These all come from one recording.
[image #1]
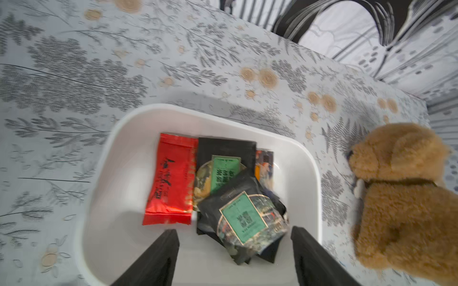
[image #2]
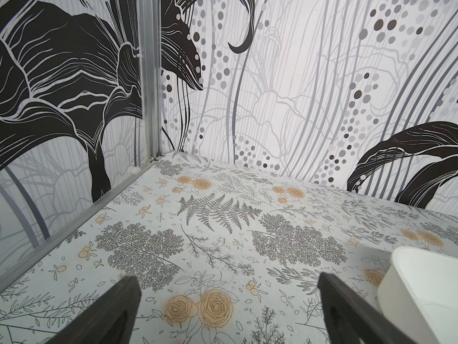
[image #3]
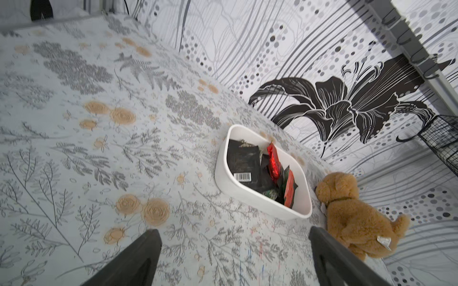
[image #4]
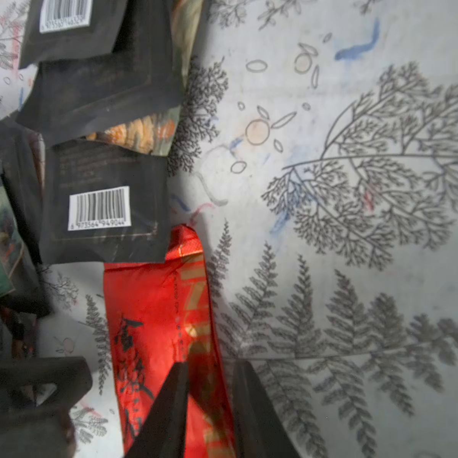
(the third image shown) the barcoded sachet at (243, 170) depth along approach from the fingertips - 9 inches
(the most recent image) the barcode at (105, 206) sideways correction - 2 inches left
